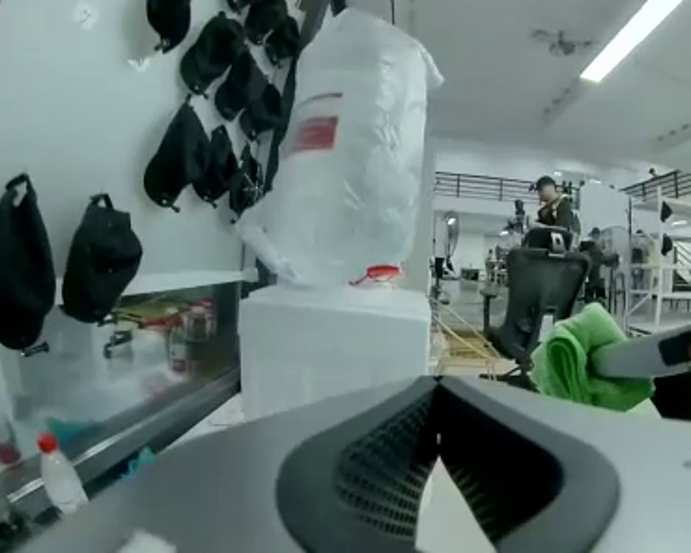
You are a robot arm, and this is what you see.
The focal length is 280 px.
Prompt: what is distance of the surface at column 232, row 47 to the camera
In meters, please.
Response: ~0.667 m.

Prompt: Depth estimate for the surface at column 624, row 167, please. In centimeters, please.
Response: ~276.1 cm.

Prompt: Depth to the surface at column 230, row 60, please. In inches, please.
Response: ~27.4 in.

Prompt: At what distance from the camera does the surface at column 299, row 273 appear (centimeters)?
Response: ~45.9 cm.

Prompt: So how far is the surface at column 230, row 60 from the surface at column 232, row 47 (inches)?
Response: ~1.5 in.

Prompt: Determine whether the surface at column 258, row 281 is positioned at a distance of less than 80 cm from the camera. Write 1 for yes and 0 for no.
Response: 0

